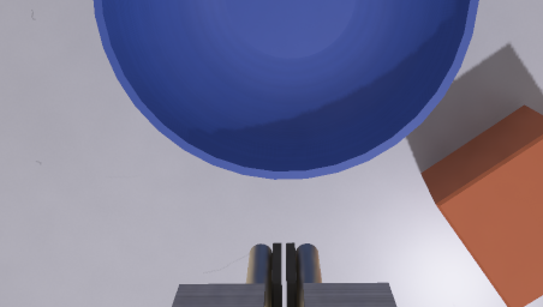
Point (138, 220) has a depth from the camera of 324mm.
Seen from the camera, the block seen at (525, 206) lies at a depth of 258mm.
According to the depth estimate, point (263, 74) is 301mm from the camera.
